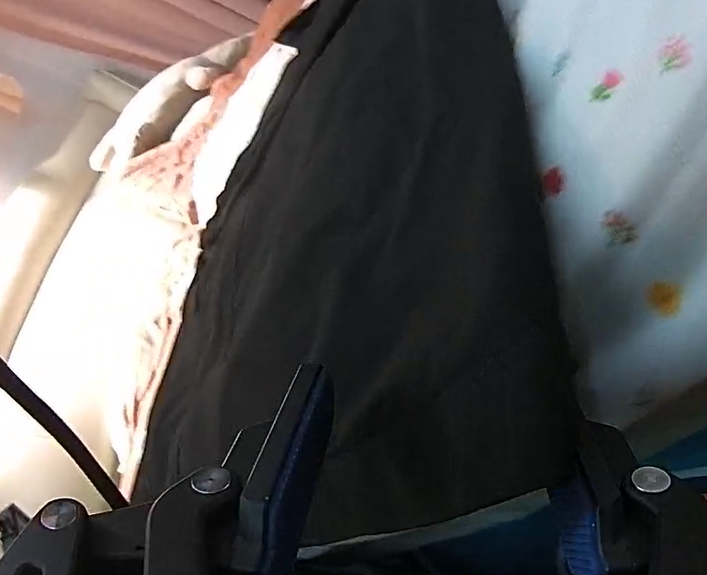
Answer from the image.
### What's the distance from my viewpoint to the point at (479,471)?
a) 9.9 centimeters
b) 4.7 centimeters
a

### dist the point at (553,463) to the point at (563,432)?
0.6 centimeters

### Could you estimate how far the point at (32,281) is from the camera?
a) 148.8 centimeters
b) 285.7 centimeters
a

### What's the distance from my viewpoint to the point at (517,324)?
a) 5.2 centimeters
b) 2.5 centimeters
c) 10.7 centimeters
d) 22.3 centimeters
c

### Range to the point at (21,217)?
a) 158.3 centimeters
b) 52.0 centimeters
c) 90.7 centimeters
a

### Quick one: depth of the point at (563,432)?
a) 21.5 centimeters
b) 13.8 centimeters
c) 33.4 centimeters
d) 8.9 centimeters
d

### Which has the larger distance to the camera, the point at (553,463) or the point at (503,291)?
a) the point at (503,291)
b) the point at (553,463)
a

